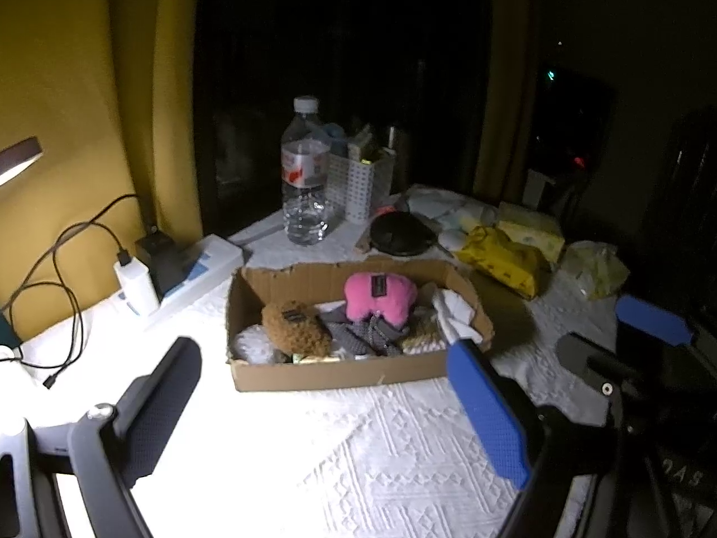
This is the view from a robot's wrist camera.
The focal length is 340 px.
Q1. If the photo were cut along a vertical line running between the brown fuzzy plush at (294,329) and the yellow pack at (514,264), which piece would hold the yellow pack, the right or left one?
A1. Right

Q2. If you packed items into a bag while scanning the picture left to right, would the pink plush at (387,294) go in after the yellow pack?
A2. No

